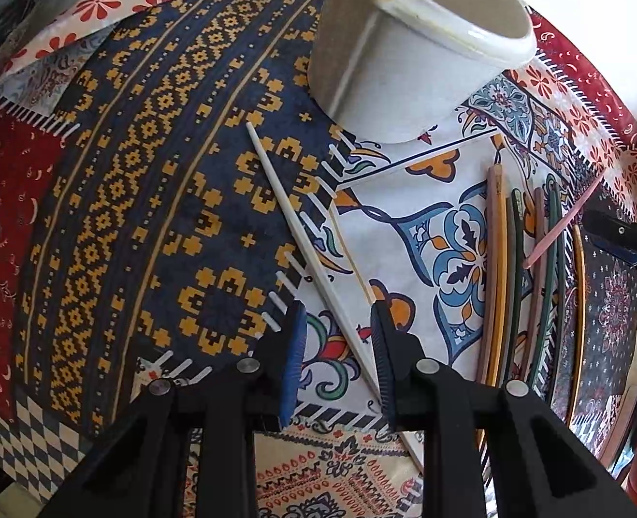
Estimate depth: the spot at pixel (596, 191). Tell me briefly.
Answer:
7.9in from the camera.
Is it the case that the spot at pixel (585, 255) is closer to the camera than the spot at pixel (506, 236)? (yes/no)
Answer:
no
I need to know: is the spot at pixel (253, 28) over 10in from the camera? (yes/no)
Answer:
no
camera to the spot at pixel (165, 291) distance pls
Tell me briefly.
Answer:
Close to 5.1in.
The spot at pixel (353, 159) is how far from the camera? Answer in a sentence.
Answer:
I'd say 5.9in.
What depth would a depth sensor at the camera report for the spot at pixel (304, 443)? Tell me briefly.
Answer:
5.4in, roughly.
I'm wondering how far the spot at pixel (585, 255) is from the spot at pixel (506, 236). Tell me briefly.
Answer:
About 4.8in apart.
